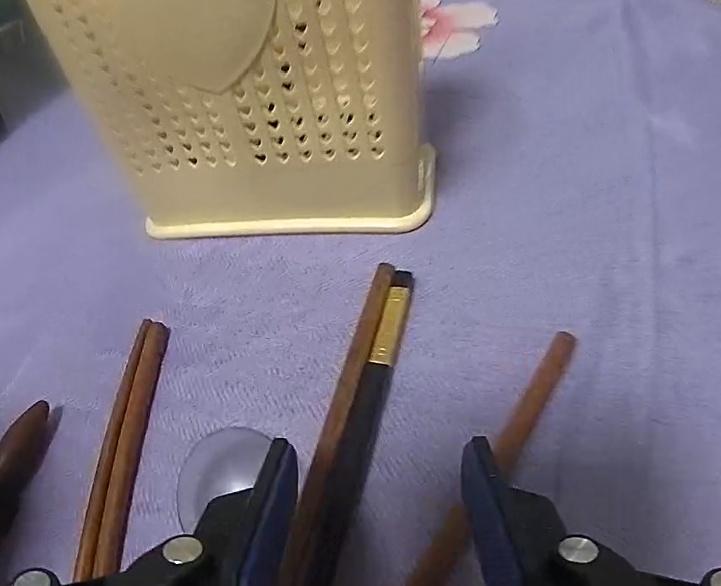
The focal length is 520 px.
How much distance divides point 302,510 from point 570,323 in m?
0.11

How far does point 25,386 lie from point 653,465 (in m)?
0.23

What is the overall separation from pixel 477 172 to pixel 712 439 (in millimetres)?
150

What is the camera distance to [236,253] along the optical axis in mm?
214

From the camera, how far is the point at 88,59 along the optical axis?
15.9cm

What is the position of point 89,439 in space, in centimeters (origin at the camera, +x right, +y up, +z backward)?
(-9.9, -5.1, -16.4)

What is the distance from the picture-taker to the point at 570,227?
0.645 ft

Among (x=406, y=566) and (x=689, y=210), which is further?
(x=689, y=210)

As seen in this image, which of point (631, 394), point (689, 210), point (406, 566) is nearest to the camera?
point (406, 566)

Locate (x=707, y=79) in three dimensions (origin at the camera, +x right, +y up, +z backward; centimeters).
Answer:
(22.3, 14.3, -26.3)

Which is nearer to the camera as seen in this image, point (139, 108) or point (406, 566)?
point (406, 566)

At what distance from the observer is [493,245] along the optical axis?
0.643 ft

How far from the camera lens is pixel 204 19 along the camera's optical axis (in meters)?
0.14

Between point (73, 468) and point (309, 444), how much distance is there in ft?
0.29

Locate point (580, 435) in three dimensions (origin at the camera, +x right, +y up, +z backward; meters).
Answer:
(0.065, -0.042, -0.141)

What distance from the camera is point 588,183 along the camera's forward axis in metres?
0.21

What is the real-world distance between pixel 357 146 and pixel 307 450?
0.10 m

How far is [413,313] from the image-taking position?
18.0 cm

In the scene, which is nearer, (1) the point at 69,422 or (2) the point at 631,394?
(2) the point at 631,394

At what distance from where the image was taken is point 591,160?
0.731 feet

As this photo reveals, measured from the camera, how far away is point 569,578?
69 mm

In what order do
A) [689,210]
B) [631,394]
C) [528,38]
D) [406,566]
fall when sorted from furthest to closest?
[528,38], [689,210], [631,394], [406,566]

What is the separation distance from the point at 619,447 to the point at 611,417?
0.01 m
